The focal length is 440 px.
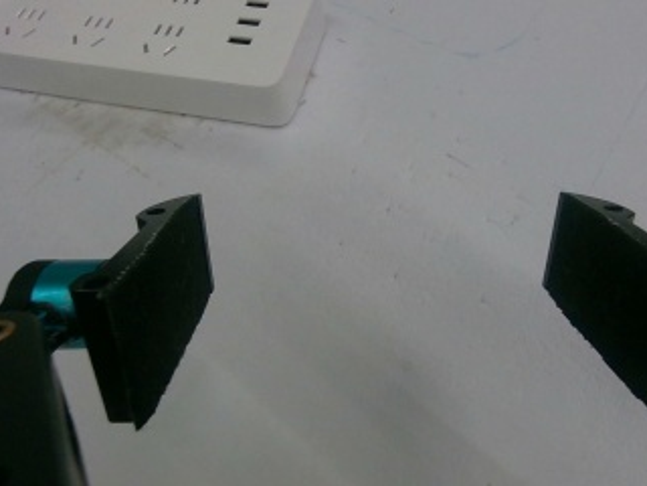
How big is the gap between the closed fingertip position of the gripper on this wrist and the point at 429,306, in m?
0.081

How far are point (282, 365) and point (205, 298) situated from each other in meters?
0.079

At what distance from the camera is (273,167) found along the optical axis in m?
0.224

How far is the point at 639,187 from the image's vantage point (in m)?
0.198

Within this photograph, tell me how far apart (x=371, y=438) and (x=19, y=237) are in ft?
0.628

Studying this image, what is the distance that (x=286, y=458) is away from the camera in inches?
6.49

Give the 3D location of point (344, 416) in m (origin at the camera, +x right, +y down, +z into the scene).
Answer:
(0.008, 0.067, 0.169)

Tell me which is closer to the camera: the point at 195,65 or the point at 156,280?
the point at 156,280

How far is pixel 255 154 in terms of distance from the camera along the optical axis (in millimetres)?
228

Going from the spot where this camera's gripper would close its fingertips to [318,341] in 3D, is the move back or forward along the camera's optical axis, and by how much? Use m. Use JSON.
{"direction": "forward", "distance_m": 0.071}

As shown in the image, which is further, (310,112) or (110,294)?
(310,112)

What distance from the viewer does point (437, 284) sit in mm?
188

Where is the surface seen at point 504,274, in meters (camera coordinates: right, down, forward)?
(0.078, 0.014, 0.187)

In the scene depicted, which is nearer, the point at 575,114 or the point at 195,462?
the point at 195,462

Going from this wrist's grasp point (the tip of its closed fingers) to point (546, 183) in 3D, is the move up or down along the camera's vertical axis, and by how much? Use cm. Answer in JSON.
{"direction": "up", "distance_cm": 3.5}

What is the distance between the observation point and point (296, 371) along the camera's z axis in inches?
7.02

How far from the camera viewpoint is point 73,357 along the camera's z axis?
0.191 metres

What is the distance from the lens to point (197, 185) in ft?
0.734

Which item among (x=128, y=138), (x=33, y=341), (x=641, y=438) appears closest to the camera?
(x=33, y=341)

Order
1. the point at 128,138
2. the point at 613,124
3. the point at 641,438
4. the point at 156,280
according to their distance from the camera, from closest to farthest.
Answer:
the point at 156,280 < the point at 641,438 < the point at 613,124 < the point at 128,138

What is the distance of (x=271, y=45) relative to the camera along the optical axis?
8.67 inches

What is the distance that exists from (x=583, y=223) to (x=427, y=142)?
135 mm

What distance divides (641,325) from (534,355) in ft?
0.329

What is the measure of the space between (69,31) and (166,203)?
0.659 feet

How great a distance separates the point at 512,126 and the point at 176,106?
0.580 ft

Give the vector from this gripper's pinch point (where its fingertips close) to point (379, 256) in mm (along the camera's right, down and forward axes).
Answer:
(11, -1, 85)

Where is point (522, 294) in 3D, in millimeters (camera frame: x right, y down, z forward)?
(84, 22, 182)
